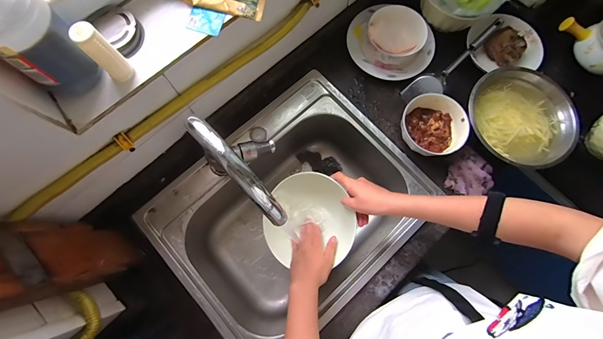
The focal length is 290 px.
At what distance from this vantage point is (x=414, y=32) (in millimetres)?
711

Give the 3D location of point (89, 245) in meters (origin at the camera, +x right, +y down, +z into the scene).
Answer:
(-0.355, 0.127, 0.489)

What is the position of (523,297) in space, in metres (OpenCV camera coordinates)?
(0.234, 0.135, 0.308)

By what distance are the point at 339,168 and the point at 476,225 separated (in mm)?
441

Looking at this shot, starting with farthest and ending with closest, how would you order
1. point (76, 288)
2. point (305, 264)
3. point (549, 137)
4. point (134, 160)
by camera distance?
1. point (549, 137)
2. point (134, 160)
3. point (305, 264)
4. point (76, 288)

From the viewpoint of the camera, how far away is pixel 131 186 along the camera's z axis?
24.17 inches

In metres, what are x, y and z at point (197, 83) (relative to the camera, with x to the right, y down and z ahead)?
(-0.180, -0.150, 0.508)

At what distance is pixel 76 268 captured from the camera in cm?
43.5

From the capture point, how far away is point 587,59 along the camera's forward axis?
725 millimetres

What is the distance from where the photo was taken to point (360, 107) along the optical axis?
701mm

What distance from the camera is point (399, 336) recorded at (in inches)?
17.83

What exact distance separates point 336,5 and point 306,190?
0.446 meters

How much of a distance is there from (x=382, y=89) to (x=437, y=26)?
0.733 ft

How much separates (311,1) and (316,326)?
572 millimetres

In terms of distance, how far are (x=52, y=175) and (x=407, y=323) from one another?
0.630m

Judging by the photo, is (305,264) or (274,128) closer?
(305,264)

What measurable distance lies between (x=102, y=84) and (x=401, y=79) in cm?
60.7

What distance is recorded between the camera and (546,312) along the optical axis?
0.268 metres

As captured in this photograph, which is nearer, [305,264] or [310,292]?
[310,292]

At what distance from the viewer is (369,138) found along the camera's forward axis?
0.693 metres

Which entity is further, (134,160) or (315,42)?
(315,42)

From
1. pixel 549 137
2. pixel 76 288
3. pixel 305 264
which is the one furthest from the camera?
pixel 549 137

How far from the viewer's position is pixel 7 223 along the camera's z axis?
39.5 cm
